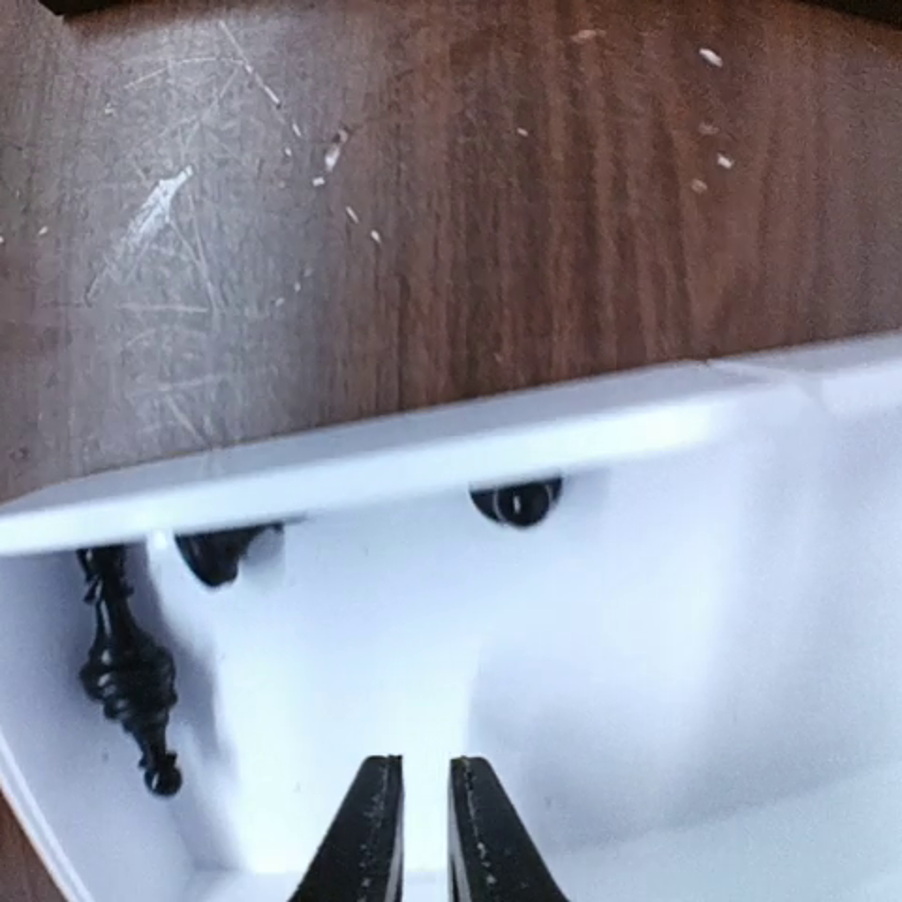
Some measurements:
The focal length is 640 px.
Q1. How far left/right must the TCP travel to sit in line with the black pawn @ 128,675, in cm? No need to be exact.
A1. 6 cm to the left.

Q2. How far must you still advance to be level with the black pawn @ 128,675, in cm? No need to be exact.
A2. 2 cm.

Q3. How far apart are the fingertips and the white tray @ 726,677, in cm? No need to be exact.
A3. 7 cm.

